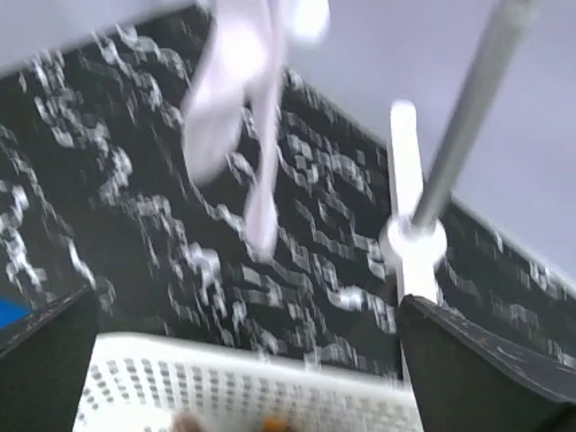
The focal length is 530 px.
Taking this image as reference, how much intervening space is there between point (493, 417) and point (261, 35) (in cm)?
21.8

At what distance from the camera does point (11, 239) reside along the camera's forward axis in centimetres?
46.9

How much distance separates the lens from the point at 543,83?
50.3 cm

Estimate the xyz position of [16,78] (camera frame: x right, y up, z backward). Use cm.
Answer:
(-31.8, 16.2, -60.0)

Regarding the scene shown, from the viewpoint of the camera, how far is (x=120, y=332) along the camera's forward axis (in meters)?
0.429

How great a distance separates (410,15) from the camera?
57.1 centimetres

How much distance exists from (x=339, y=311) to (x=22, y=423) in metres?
0.385

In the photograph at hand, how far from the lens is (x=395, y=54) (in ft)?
1.988

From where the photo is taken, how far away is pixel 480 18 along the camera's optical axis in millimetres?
518

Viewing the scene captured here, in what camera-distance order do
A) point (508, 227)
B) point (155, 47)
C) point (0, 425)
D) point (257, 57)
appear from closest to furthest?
point (0, 425)
point (257, 57)
point (508, 227)
point (155, 47)

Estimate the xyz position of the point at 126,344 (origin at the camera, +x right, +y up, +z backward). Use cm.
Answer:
(-10.7, -8.5, -33.8)

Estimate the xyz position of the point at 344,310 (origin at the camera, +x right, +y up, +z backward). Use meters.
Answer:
(0.050, -0.085, -0.472)

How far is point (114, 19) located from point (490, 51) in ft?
1.662

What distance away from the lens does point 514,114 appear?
53.8cm

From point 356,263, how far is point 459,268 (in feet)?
0.337

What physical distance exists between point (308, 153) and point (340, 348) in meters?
0.229

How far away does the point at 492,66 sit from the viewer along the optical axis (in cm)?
34.2

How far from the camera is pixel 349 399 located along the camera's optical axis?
347 millimetres

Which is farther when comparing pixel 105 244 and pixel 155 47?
pixel 155 47

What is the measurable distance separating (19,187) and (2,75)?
179 mm

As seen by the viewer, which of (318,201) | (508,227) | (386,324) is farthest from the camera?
(508,227)

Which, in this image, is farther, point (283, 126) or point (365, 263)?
point (283, 126)

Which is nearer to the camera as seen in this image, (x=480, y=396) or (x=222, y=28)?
(x=480, y=396)
